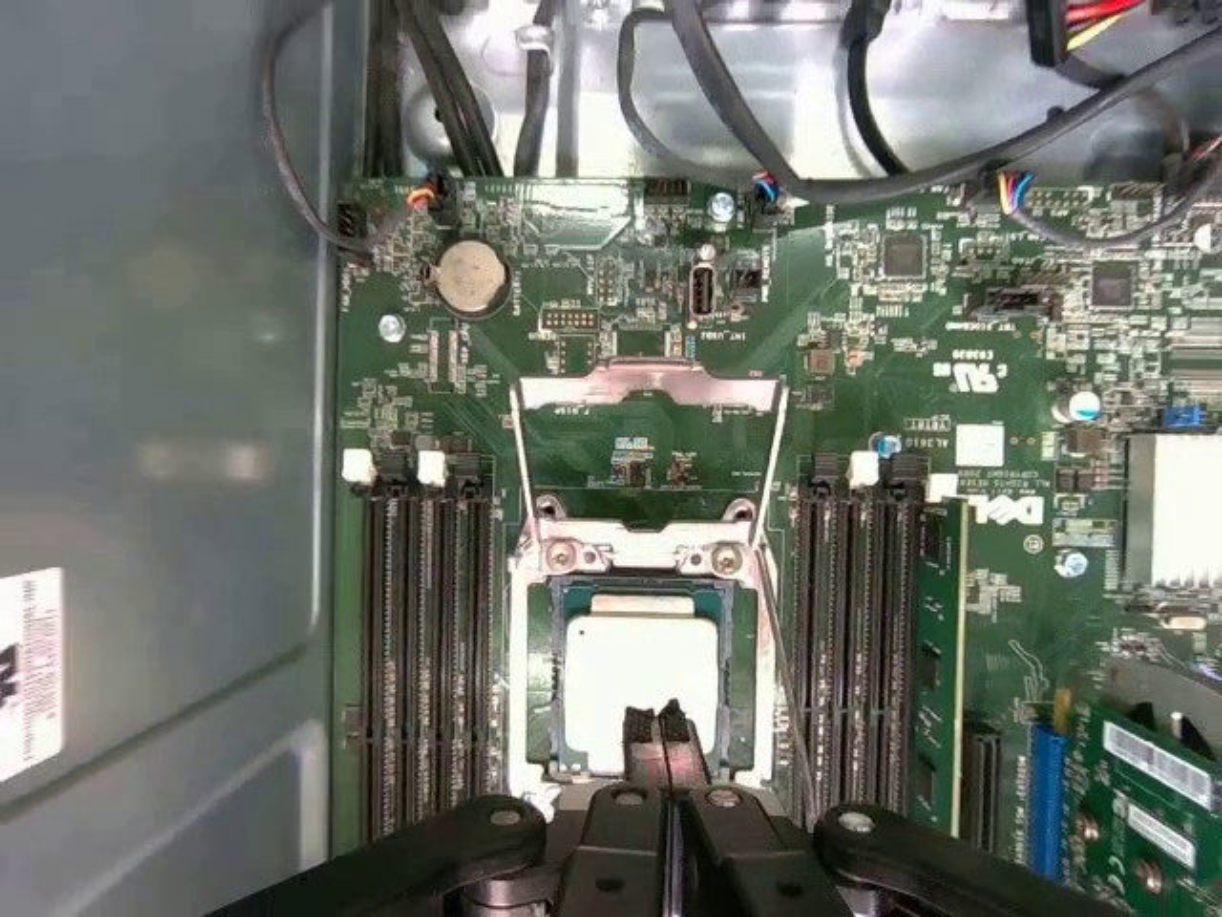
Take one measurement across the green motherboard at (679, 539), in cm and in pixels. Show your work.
True span ≈ 23.3 cm
Opposite edges: (337, 530), (1167, 552)
Apparent span = √((1167 − 337)² + (552 − 530)²) = 830 px
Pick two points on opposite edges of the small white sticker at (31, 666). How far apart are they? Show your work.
True span ≈ 3.0 cm
Opposite edges: (31, 574), (31, 767)
Apparent span = 767 − 574 = 193 px
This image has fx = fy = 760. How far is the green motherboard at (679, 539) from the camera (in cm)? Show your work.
Depth = focal length × true span ÷ apparent span = 760 × 23.3 ÷ 830 = 21.3 cm
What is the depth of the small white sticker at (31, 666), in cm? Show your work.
Depth = focal length × true span ÷ apparent span = 760 × 3.0 ÷ 193 = 11.8 cm
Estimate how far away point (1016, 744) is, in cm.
21.7
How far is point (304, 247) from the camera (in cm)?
20.5
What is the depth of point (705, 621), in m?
0.211
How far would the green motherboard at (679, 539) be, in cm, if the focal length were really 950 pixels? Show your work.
Depth = focal length × true span ÷ apparent span = 950 × 23.3 ÷ 830 = 26.7 cm
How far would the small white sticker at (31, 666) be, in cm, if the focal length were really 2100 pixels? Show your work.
Depth = focal length × true span ÷ apparent span = 2100 × 3.0 ÷ 193 = 32.6 cm
